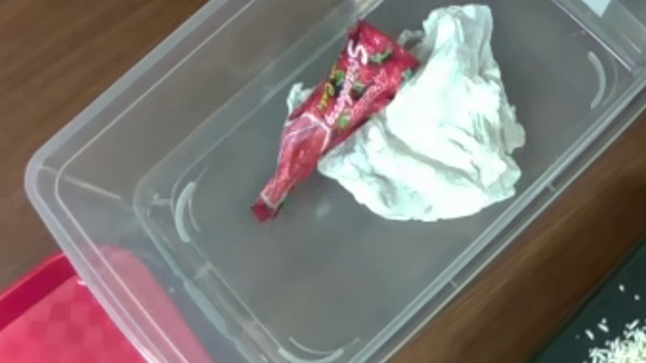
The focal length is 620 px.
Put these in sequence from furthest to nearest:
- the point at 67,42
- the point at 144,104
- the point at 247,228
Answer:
the point at 67,42
the point at 247,228
the point at 144,104

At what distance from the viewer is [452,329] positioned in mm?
370

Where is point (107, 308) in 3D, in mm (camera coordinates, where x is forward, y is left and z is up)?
(306, 97, -58)

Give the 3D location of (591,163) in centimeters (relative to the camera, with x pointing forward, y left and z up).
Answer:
(37.1, -17.0, 1.1)

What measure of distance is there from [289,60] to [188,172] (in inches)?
3.89

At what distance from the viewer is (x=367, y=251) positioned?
389 millimetres

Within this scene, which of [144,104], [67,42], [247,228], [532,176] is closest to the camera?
[144,104]

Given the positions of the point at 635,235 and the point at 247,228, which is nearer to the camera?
the point at 635,235

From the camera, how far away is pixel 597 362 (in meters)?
0.34

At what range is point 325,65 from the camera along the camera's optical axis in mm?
425

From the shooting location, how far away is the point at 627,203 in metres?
0.36

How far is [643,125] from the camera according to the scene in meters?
0.37

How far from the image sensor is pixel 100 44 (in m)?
0.47

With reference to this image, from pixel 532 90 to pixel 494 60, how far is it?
3.3 centimetres

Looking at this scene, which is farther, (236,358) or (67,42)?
(67,42)

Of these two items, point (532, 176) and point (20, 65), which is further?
point (20, 65)

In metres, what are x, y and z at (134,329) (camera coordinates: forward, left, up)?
(0.301, 0.083, -0.067)

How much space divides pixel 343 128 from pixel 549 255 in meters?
0.15

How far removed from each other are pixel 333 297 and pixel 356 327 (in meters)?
0.02

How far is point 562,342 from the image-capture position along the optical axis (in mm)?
350

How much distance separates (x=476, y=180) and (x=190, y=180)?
18.7 cm

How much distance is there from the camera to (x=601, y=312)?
1.145ft

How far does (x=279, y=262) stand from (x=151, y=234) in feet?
0.27
